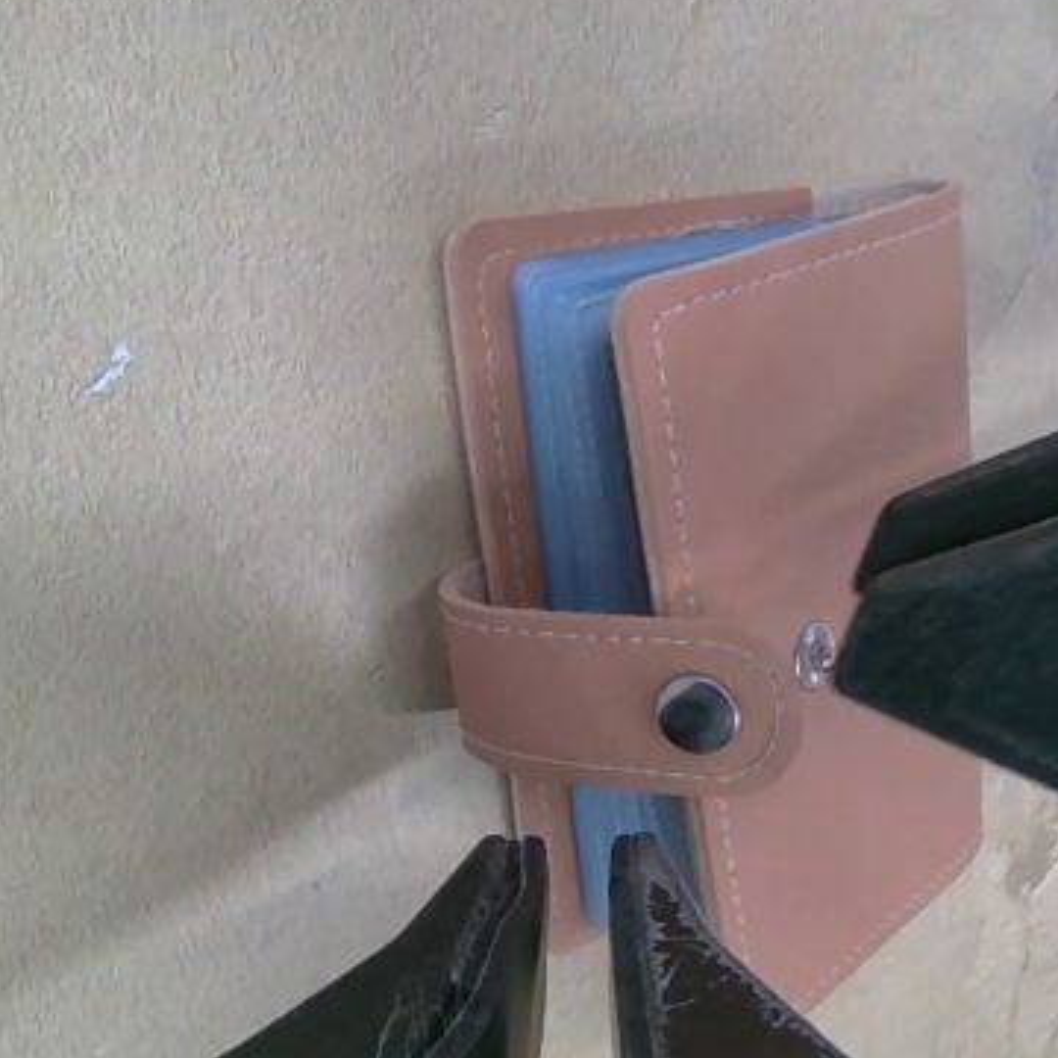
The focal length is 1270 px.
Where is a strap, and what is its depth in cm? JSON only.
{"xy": [556, 674], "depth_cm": 14.9}
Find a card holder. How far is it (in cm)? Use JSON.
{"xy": [792, 345], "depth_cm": 15.3}
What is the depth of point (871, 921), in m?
0.184
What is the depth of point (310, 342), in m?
0.148
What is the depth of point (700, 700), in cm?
14.4
